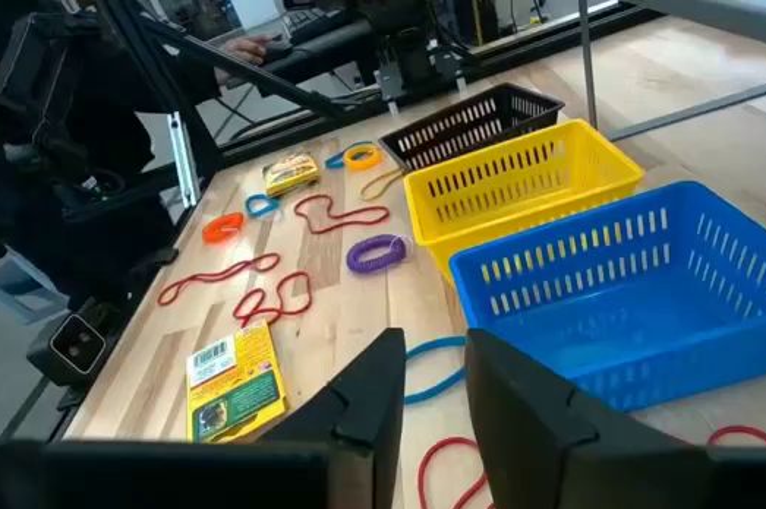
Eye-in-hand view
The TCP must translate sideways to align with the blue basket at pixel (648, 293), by 6 inches right.
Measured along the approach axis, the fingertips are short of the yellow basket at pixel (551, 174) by 12 inches.
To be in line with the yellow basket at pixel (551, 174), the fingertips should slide 5 inches right.
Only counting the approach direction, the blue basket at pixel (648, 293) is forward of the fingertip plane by 7 inches.
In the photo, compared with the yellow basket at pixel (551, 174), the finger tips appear lower.
